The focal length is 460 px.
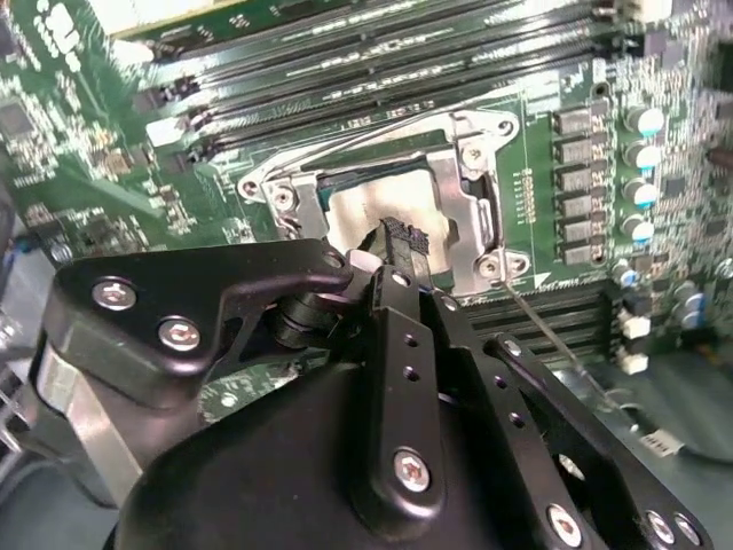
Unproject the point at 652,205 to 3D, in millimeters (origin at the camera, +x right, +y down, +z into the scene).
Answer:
(108, -25, 169)

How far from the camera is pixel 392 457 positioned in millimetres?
62

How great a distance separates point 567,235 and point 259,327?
120 mm

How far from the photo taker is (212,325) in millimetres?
74

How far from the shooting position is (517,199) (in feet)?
0.557

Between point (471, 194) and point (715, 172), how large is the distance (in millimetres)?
87

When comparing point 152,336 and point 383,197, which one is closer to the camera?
point 152,336

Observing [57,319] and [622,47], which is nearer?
[57,319]

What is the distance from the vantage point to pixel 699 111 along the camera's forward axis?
0.497 feet

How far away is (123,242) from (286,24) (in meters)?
0.108

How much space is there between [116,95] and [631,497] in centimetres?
18.3

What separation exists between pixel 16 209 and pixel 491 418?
0.636 feet

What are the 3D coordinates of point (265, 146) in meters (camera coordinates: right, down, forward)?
(-0.035, -0.045, 0.161)

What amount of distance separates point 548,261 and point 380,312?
4.31 inches

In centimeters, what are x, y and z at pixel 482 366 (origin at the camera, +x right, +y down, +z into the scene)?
(2.5, 2.0, 9.7)

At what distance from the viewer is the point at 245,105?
6.04 inches

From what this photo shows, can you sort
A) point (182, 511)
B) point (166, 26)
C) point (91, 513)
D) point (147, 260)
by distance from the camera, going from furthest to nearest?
point (91, 513) > point (166, 26) > point (147, 260) > point (182, 511)

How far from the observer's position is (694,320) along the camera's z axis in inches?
7.32

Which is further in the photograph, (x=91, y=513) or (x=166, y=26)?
(x=91, y=513)

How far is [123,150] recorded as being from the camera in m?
0.164

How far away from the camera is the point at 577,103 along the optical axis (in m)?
0.151

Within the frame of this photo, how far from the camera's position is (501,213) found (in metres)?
0.169

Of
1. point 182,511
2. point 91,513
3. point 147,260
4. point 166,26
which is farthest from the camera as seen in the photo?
point 91,513
